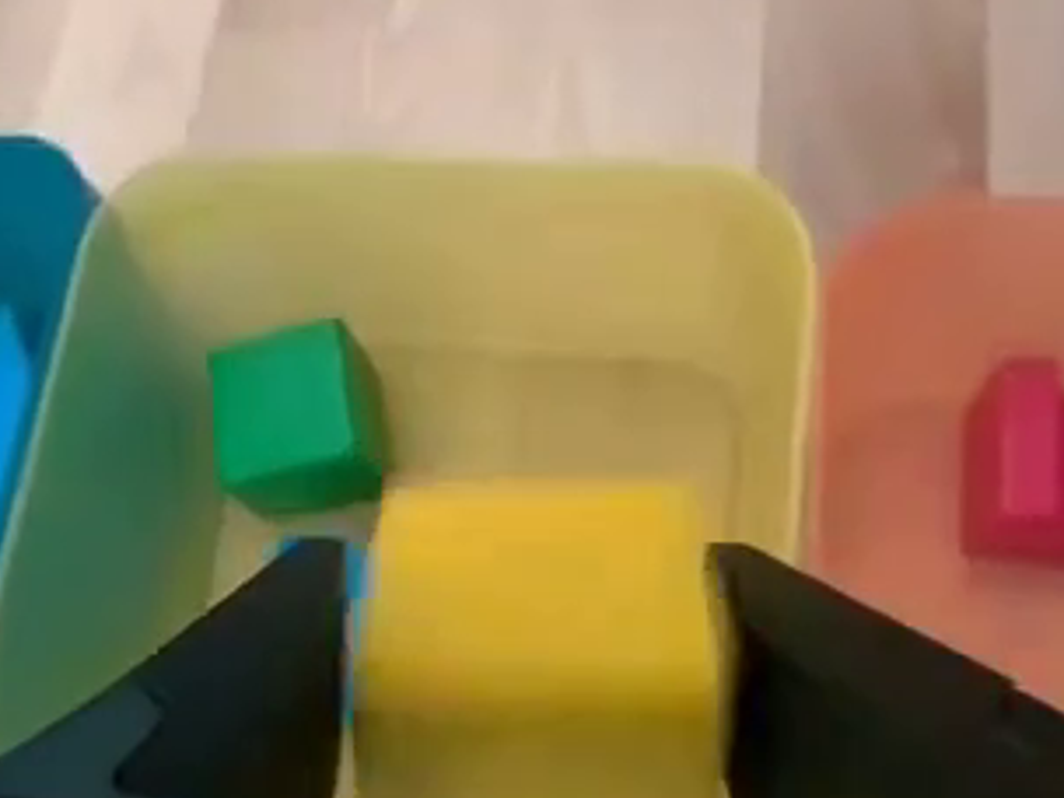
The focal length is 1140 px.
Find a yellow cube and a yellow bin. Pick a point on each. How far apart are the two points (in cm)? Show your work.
Yellow cube: at (540, 638), depth ≈ 9.0 cm
Yellow bin: at (572, 302), depth ≈ 22.8 cm
Difference in the image plane ≈ 4.6 cm
Depth difference = 22.8 - 9.0 = 13.8 cm
Total distance = √(difference in the image plane² + depth difference²) = √(4.6² + 13.8²) = 14.5 cm
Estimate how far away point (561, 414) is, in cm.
24.3
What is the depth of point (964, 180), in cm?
24.0
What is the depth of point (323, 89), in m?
0.288
